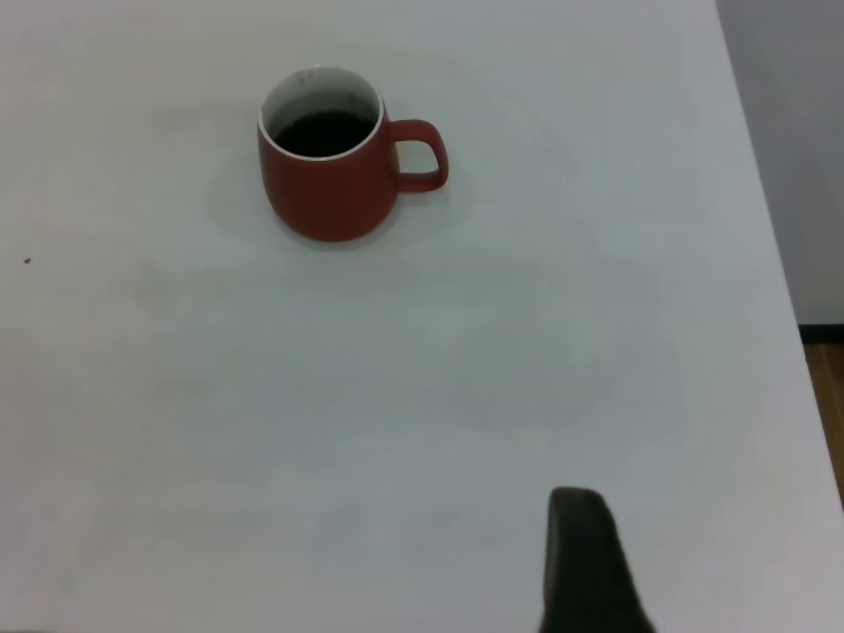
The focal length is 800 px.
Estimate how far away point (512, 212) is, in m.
0.585
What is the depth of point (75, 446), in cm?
49.3
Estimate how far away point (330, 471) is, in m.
0.488
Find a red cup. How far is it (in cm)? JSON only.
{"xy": [331, 158], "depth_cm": 49.0}
